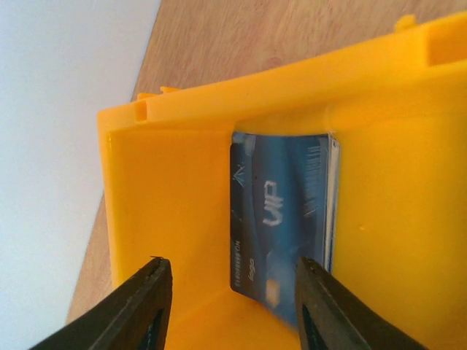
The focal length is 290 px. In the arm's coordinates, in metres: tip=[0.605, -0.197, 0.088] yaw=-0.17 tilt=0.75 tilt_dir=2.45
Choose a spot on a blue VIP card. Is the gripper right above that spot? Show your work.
Blue VIP card: at (282, 175)
Spot straight below the gripper: (299, 237)
Error right in the image ~ -0.010 m
Error up in the image ~ 0.029 m
Image right, in the arm's axes = (cos(yaw), sin(yaw)) = (cos(-0.17), sin(-0.17)) = (0.986, -0.169)
Image up, in the arm's axes = (-sin(yaw), cos(yaw)) = (0.169, 0.986)
Move = error right * image right + error up * image up = -0.010 * (0.986, -0.169) + 0.029 * (0.169, 0.986) = (-0.005, 0.030) m
New position = tip + move = (0.605, -0.197) + (-0.005, 0.030) = (0.600, -0.167) m
Length of the move = sqrt((-0.005)**2 + 0.030**2) = 0.030 m
Lined up (within 0.02 m)? 0.030 >= 0.02, so no
